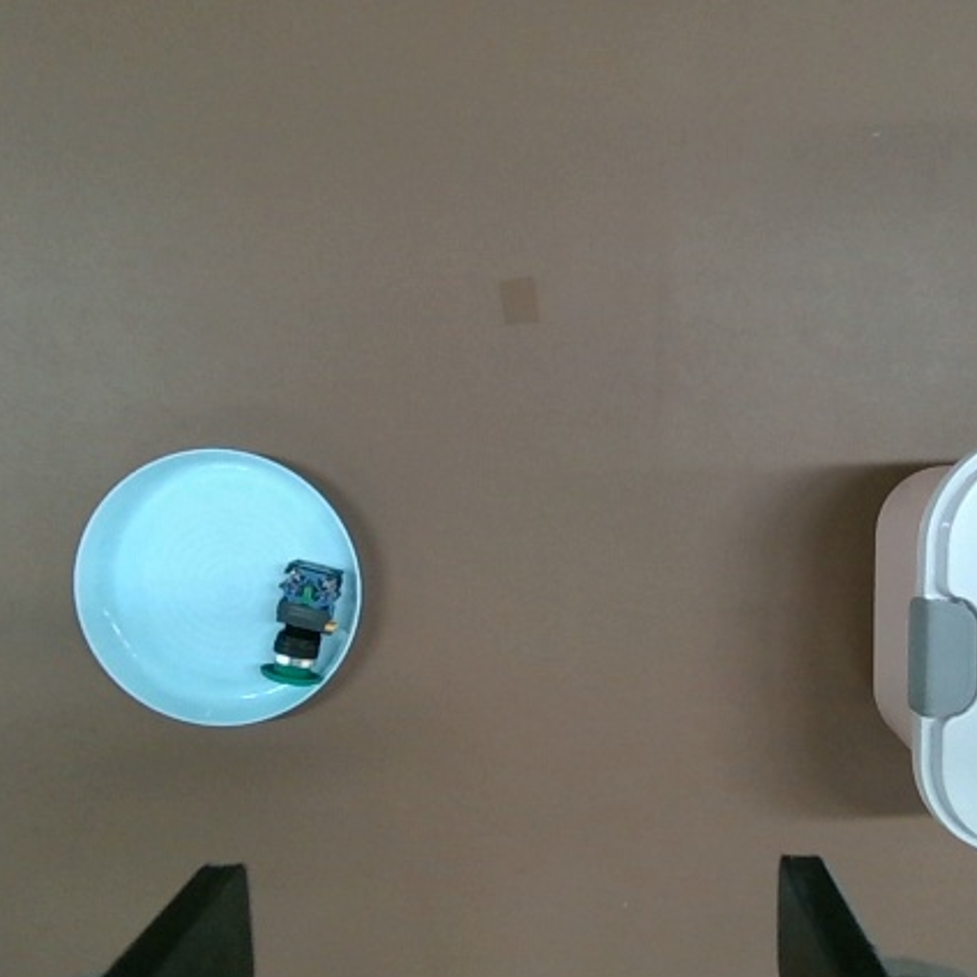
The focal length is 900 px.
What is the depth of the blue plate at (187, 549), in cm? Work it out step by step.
Real span ≈ 18.4 cm
Edges: (217, 450), (217, 724)
Span in pixels = 724 − 450 = 274 px
Distance from the camera = focal length × real span / span in pixels = 900 × 18.4 / 274 = 60.4 cm
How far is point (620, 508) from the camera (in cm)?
61.6
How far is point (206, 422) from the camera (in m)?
0.593
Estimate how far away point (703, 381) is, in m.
0.610
